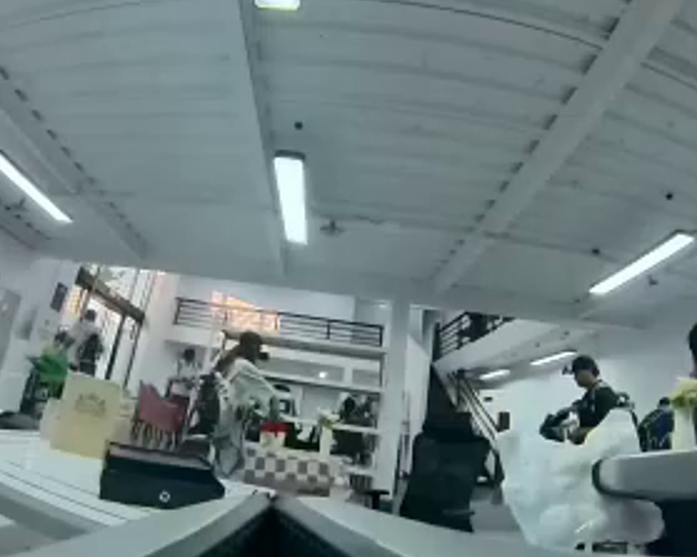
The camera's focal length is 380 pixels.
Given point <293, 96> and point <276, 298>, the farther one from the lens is point <276, 298>.
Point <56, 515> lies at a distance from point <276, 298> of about 14.7 ft.
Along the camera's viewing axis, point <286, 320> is 15.5 ft out.
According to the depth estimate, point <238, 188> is 11.0 ft from the camera.
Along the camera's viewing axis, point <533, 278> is 14.8 ft out.
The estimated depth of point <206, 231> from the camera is 13.6 ft.
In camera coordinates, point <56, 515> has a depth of 1.4 ft.
